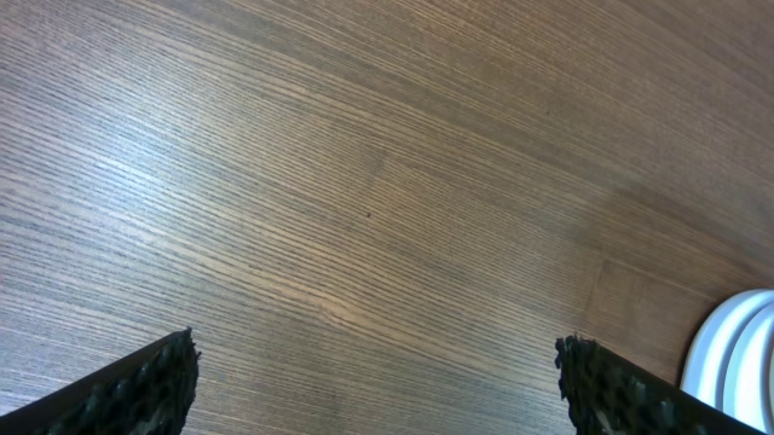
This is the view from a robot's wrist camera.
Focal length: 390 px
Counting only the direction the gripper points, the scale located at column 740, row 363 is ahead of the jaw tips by 10 cm.
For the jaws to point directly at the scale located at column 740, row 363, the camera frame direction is down.
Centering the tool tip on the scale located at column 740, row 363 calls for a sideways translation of 22 cm right.
